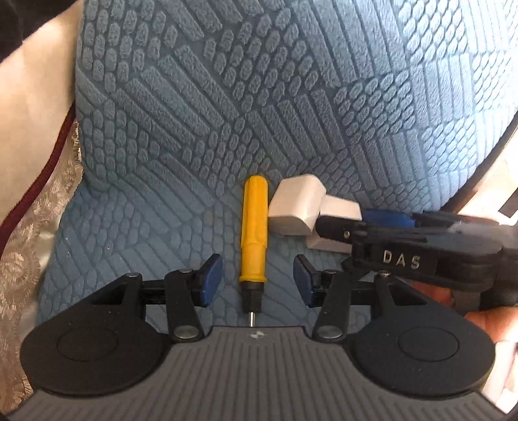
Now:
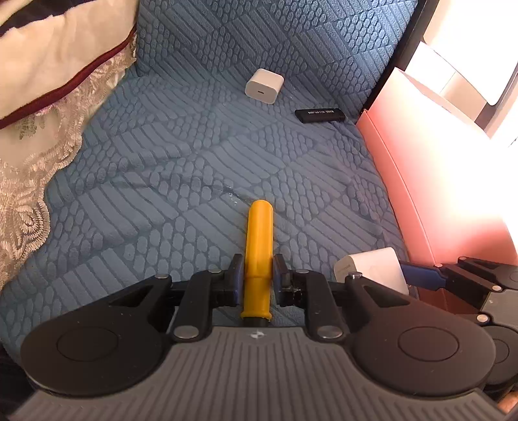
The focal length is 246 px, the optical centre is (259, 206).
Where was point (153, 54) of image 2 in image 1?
[112, 164]
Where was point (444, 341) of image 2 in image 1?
on the gripper
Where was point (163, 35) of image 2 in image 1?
[126, 131]
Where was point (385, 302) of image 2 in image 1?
on the gripper
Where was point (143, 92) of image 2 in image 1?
[106, 251]
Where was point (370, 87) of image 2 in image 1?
hidden
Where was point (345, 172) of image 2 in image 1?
hidden
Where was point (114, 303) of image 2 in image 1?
on the gripper
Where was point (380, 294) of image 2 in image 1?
on the gripper
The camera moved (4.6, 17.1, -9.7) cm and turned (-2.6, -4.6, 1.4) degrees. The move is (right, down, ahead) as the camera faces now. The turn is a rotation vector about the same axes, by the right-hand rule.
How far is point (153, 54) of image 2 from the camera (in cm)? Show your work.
Match in image 1: (112, 164)
Lens distortion: too large to triangulate
Depth ≈ 26.3 cm
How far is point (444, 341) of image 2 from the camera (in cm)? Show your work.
Match in image 1: it moves with the camera, so can't triangulate
Depth ≈ 4.5 cm
